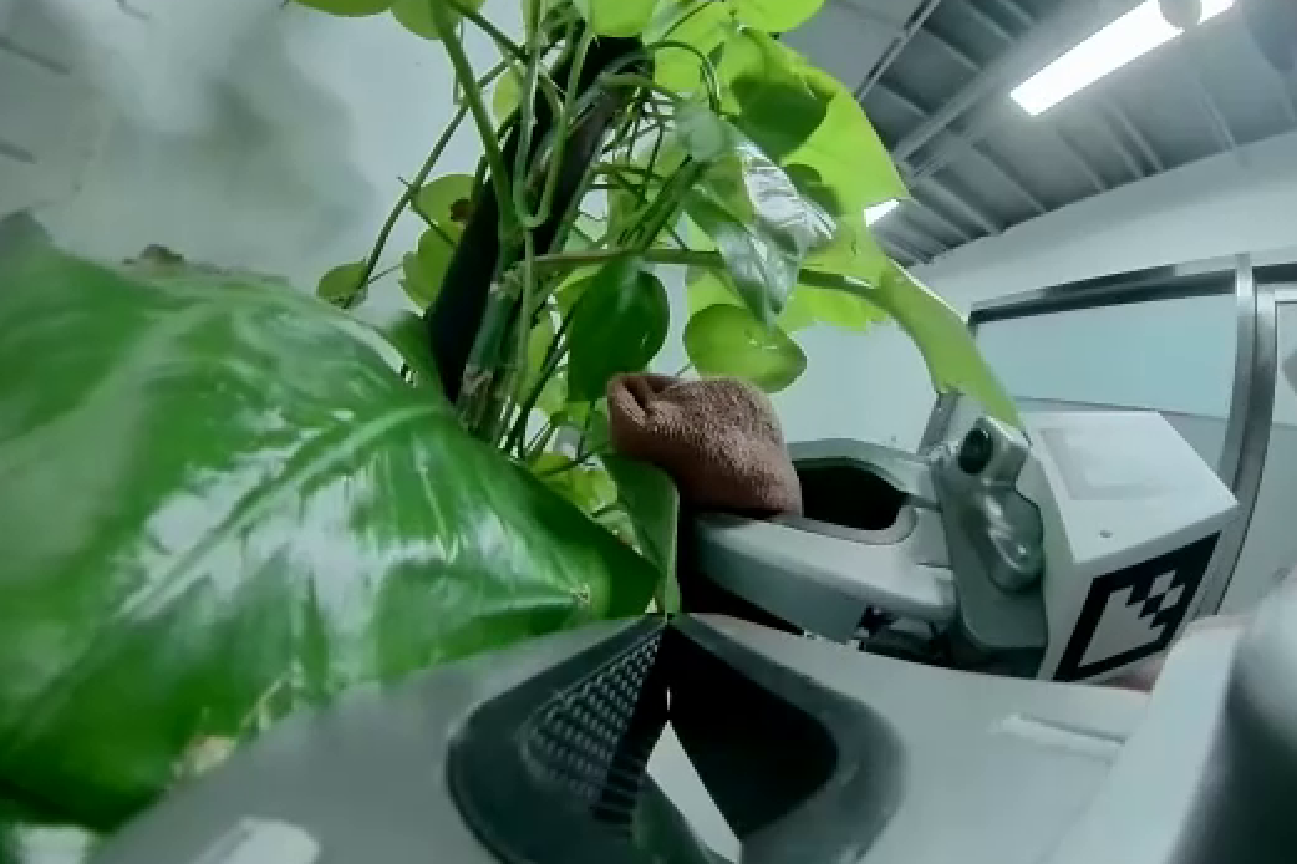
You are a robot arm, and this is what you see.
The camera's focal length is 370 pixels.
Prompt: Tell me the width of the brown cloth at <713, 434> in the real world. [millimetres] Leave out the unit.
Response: 58

